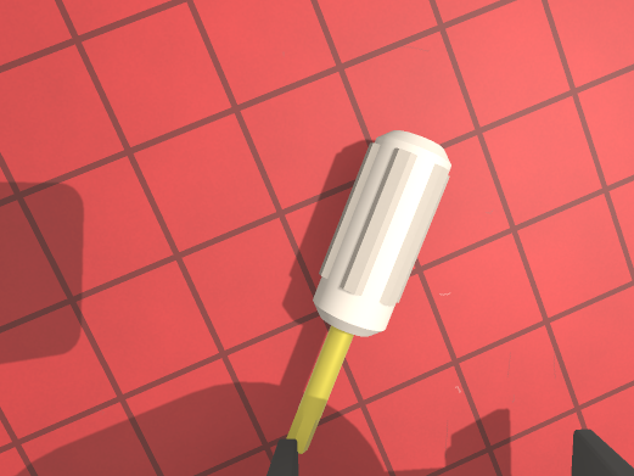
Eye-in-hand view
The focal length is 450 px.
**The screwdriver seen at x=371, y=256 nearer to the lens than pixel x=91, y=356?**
Yes

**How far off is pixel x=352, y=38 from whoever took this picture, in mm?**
117 millimetres

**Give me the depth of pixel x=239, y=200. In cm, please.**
12.0 centimetres

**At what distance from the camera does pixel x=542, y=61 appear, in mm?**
120 millimetres

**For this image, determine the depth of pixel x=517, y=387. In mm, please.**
131 millimetres

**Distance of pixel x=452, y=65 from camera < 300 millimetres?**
Yes

